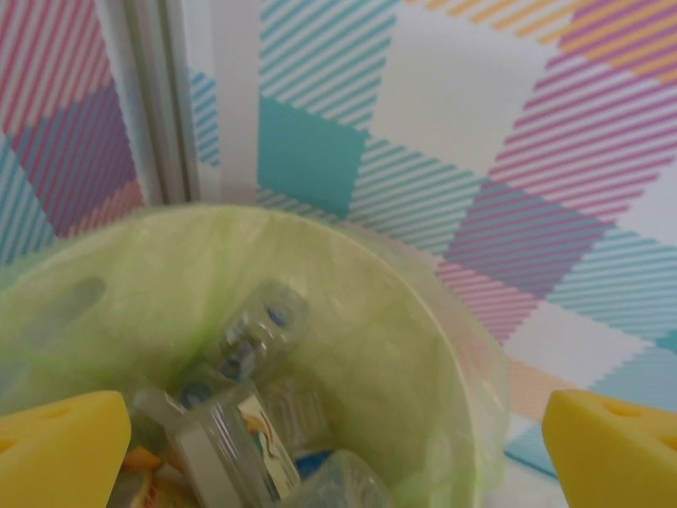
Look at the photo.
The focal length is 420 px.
Along the camera's viewing axis, point (351,343) is 13 in out.
In camera coordinates, point (355,425) has a depth of 14 in.
Of point (23,449) and point (67,272), the one farther from the camera is point (67,272).
The camera's distance to point (525,34) comes out to 9 in.
The camera sees point (410,403) at a depth of 11 in.
From the viewpoint of this photo, point (33,105) is 10 in away.
The estimated distance from point (351,343) to point (33,105) is 10 in.
